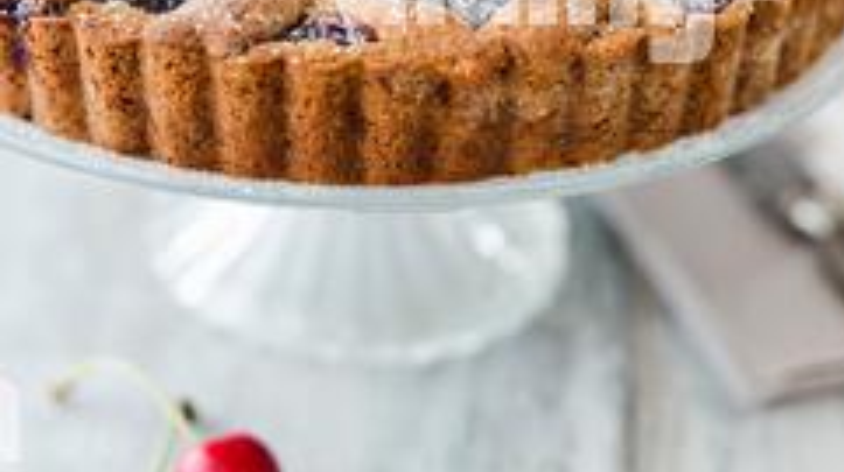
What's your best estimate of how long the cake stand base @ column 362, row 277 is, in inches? 3.7
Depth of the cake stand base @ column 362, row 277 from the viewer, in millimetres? 660
